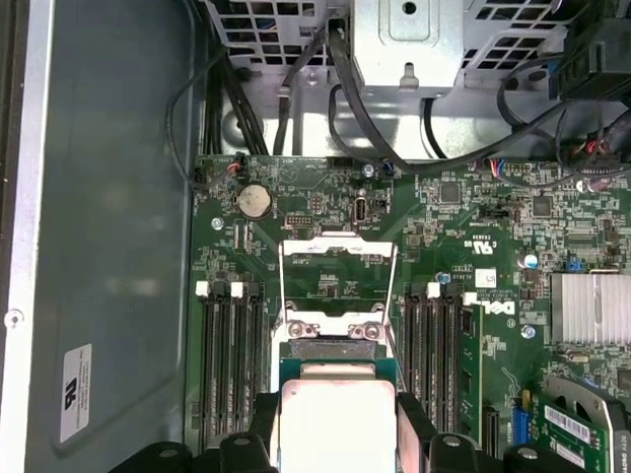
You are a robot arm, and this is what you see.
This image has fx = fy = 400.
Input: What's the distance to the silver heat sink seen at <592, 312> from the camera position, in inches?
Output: 9.3 in
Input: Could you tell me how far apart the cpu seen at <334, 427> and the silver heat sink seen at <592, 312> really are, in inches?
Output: 7.3 in
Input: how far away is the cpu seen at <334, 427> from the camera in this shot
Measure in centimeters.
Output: 14.4 cm
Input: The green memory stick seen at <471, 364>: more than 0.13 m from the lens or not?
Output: yes
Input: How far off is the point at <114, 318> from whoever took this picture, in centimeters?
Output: 16.6 cm
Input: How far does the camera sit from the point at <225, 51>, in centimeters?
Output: 24.8 cm
